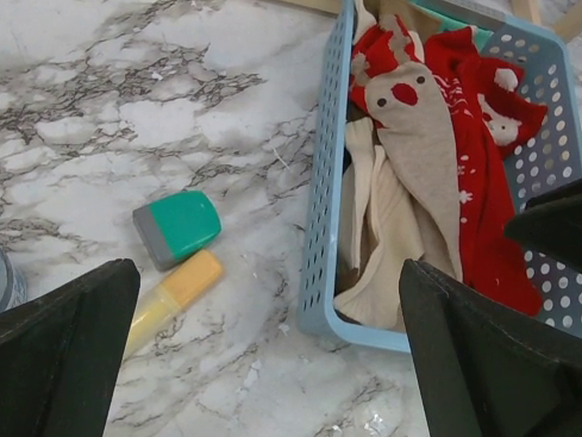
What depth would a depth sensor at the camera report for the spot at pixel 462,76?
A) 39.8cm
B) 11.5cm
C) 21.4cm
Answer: A
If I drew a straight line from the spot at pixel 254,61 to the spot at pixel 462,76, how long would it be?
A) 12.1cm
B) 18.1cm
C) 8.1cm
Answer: B
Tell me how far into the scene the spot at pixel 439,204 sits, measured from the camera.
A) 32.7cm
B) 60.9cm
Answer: A
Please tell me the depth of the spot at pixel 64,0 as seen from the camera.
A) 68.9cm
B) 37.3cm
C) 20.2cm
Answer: B
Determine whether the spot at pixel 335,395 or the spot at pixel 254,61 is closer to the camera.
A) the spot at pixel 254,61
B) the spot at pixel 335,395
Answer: B
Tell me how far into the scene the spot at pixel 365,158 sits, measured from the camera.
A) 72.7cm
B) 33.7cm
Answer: B
